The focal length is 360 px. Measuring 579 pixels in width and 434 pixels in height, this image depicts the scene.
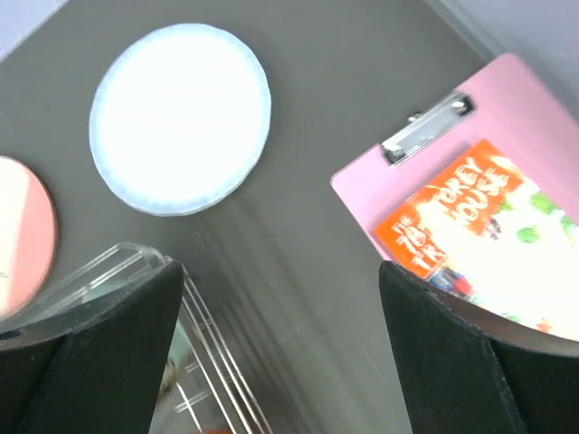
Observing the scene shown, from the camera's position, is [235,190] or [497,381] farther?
[235,190]

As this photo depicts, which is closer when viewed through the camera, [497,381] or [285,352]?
[497,381]

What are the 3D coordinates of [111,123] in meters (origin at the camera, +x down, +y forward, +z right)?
(-0.108, 0.394, -0.199)

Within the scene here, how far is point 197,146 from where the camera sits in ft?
1.270

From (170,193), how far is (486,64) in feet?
1.138

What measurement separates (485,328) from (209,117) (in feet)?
1.187

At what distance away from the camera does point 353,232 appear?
0.361 meters

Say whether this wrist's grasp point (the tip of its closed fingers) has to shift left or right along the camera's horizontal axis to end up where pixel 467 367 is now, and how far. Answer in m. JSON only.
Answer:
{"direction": "right", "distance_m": 0.043}

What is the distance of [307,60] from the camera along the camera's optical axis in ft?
1.282

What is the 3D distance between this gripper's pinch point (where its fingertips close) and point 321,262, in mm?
220

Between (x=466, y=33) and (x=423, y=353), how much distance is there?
1.234 feet

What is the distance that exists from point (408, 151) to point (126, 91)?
316 mm

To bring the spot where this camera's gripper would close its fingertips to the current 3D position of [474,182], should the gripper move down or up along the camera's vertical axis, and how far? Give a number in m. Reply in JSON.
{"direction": "up", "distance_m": 0.054}

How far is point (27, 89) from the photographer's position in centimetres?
46.9

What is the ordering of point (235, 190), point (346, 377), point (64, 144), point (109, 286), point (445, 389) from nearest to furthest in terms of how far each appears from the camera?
1. point (445, 389)
2. point (109, 286)
3. point (346, 377)
4. point (235, 190)
5. point (64, 144)

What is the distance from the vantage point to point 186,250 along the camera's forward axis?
0.397m

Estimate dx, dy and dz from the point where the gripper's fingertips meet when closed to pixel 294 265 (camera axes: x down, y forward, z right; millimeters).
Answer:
(27, 221, 9)

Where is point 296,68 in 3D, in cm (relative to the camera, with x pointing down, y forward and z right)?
(-16.9, 39.2, 0.8)

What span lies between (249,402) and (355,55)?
0.384 meters

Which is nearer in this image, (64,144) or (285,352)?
(285,352)

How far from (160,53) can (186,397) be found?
378 mm

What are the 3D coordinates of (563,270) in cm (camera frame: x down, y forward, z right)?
(4.2, 29.1, 22.8)

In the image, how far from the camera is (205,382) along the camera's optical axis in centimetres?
37.5

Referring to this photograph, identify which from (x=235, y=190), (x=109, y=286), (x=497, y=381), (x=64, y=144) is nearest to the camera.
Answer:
(x=497, y=381)

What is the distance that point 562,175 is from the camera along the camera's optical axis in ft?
1.057

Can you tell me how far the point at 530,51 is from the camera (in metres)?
0.336

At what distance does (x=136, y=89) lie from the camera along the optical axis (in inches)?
15.68
